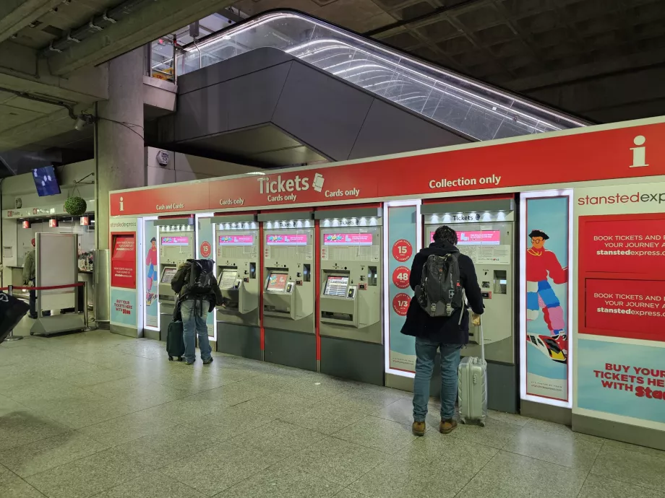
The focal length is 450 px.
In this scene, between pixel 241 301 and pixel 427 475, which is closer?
pixel 427 475

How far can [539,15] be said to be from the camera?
12.7 meters

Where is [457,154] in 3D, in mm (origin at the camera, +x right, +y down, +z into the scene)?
(1215, -914, 4340)

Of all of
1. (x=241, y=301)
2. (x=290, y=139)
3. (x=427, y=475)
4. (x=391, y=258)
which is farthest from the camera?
(x=290, y=139)

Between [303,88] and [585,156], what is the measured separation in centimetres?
518

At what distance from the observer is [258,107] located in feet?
26.2

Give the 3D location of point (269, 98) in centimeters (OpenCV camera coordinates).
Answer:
(-111, -264, 784)

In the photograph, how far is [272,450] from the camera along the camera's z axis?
11.0 feet

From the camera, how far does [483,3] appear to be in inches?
481

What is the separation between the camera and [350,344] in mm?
5160

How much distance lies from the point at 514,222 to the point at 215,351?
4.50 meters

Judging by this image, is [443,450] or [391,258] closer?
[443,450]

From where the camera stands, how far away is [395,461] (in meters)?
3.17

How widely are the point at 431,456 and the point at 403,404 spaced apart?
1094mm

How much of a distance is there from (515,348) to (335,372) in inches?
82.2

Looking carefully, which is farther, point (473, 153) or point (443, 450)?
point (473, 153)

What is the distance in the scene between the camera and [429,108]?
23.3 ft

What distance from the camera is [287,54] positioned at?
25.6ft

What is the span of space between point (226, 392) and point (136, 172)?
215 inches

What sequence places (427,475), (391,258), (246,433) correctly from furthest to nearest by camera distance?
(391,258) > (246,433) > (427,475)

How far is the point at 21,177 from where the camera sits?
12.2m

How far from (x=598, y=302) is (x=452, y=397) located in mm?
1422

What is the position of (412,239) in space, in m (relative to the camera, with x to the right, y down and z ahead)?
(0.84, -0.10, 4.73)
